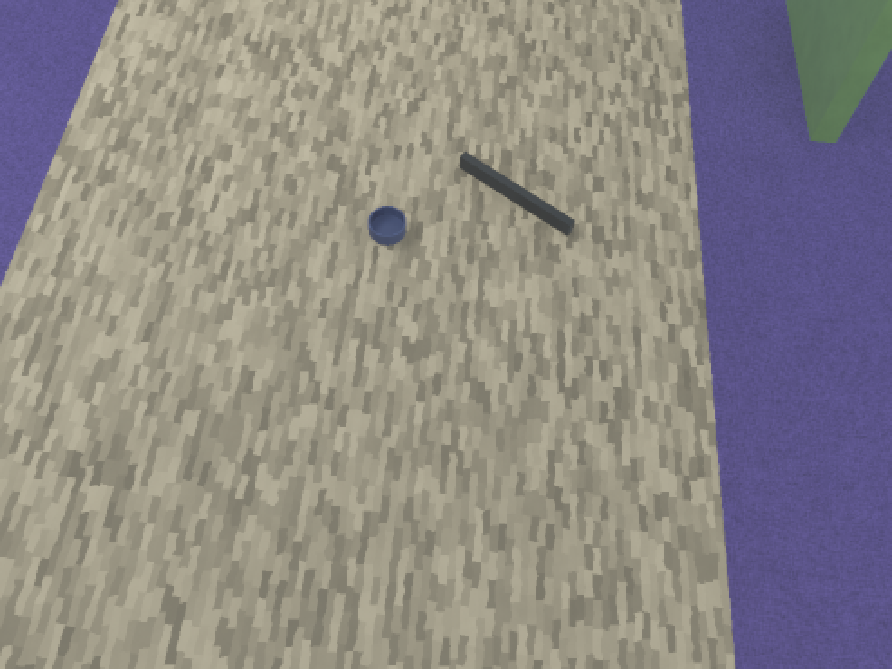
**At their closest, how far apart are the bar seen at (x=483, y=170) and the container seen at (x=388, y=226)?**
About 11 centimeters.

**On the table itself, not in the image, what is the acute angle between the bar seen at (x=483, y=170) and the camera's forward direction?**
About 56 degrees.

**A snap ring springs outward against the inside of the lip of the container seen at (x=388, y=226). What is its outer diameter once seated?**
About 4 centimeters.

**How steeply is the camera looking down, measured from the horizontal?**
About 61 degrees.

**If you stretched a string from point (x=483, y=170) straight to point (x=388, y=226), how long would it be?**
About 15 centimeters.

